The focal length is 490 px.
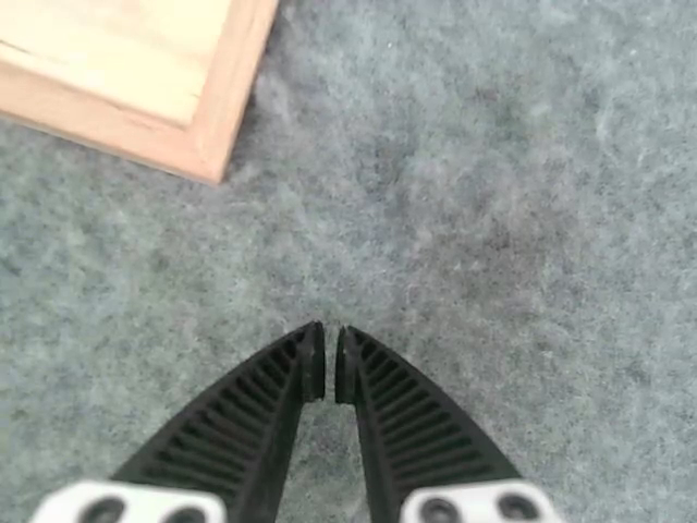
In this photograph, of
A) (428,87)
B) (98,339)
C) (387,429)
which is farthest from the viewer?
(428,87)

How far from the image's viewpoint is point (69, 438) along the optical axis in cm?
12.3

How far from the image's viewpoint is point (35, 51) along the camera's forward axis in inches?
4.69

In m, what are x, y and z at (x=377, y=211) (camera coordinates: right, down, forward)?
(0.010, -0.012, 0.141)

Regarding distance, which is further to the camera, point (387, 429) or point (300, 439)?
point (300, 439)

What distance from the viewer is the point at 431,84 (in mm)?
146

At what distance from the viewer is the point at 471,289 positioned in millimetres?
148

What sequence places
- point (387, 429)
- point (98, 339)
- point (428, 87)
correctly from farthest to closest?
point (428, 87)
point (98, 339)
point (387, 429)

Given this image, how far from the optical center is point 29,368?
121mm

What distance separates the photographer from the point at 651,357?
163 millimetres

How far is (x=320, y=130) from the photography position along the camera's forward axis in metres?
0.138

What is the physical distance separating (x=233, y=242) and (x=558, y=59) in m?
0.115

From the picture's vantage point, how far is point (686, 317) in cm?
16.6

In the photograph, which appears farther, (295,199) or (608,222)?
(608,222)

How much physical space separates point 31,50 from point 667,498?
0.747ft

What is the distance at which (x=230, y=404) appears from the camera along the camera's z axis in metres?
0.097

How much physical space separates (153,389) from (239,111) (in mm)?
75

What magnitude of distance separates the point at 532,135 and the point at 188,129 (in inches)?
3.99

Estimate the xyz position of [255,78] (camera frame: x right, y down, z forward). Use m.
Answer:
(-0.024, -0.048, 0.135)

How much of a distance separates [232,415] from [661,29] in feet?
0.593

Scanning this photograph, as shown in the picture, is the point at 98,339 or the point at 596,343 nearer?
the point at 98,339

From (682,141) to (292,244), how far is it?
5.37 inches

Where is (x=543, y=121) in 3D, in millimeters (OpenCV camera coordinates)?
(62, -41, 154)
